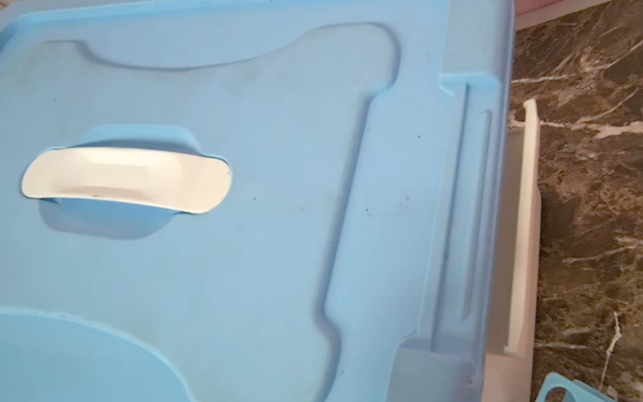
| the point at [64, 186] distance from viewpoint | 22.0 cm |
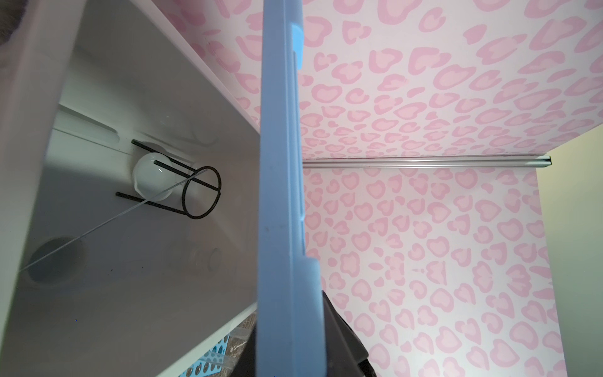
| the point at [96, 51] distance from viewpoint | 15.3 cm |
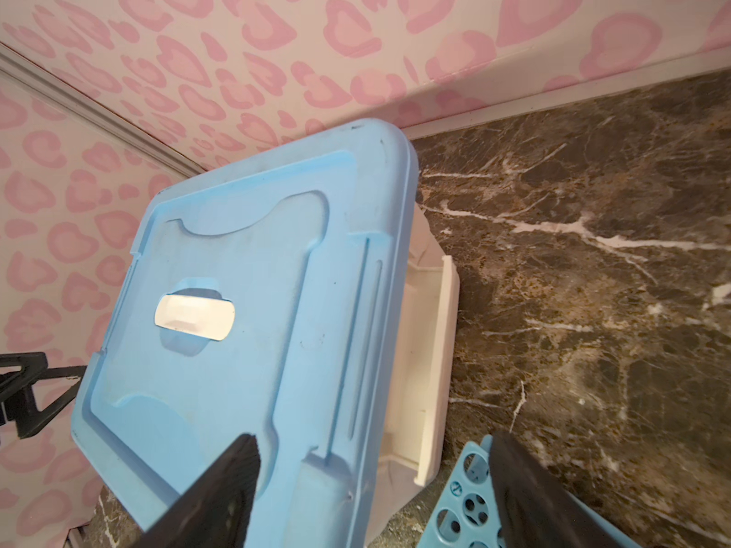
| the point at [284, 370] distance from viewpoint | 15.9 cm |
